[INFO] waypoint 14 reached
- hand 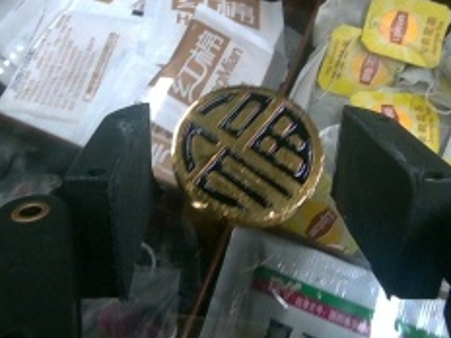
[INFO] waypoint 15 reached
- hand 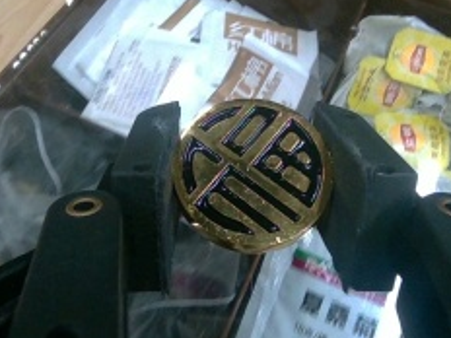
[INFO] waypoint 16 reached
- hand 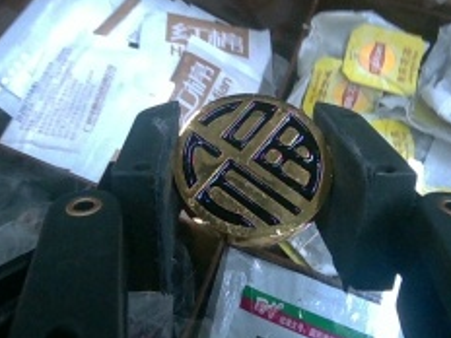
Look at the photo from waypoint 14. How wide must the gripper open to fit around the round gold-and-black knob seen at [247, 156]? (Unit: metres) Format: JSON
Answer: {"value_m": 0.032}
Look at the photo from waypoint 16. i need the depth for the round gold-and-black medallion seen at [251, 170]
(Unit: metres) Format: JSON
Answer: {"value_m": 0.090}
